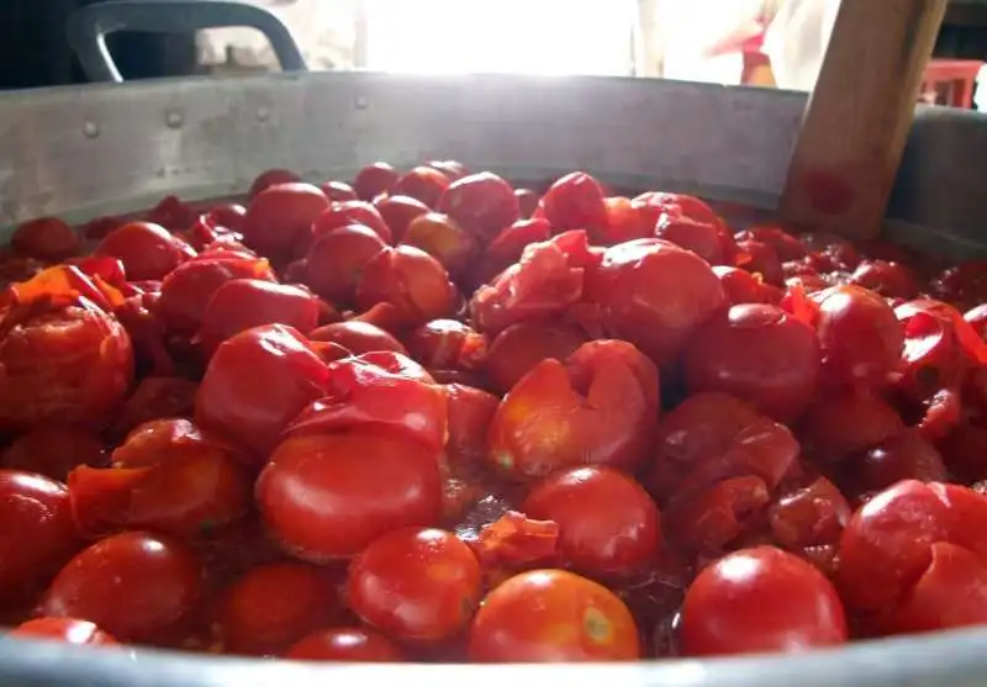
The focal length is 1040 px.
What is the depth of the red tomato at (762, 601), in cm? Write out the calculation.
Edges: (680, 616), (843, 606)
True size ≈ 6.8 cm
Size in the image = √((843 − 680)² + (616 − 606)²) = 163 px
Distance = focal length × true size ÷ size in the image = 1040 × 6.8 ÷ 163 = 43.4 cm
